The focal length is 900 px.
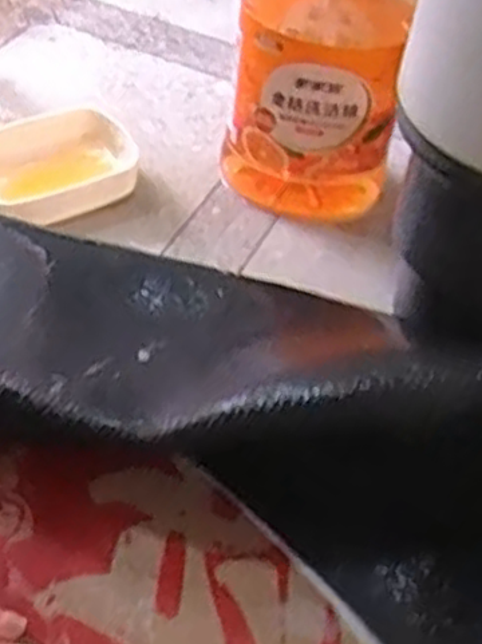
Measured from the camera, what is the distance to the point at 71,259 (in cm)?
57.7

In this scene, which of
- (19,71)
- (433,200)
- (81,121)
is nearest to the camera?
(433,200)

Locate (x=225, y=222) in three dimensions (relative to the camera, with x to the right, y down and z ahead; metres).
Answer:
(-0.011, -0.072, 0.652)

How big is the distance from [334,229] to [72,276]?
0.198 m

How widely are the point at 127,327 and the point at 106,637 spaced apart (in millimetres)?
199

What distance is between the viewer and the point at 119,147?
2.173ft

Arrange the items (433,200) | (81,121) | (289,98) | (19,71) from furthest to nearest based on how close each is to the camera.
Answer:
(19,71), (81,121), (289,98), (433,200)

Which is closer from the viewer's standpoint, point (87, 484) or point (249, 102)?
point (87, 484)

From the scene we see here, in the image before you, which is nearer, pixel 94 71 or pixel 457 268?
pixel 457 268

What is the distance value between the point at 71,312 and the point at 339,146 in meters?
0.213

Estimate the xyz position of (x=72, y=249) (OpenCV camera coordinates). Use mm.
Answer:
(-109, -47, 573)

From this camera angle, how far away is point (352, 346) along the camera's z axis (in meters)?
0.476

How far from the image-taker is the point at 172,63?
785mm

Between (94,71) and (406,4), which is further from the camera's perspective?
(94,71)

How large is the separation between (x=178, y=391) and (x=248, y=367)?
46mm

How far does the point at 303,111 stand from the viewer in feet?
1.976

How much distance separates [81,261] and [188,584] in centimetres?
22.2

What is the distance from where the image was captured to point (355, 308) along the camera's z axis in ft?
1.681

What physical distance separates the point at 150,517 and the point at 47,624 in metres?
0.079

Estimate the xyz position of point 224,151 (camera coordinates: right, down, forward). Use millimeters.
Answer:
(-13, -130, 683)

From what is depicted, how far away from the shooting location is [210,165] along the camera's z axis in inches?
27.01

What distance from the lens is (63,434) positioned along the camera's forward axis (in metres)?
0.488

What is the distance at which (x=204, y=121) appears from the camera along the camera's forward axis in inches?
28.65
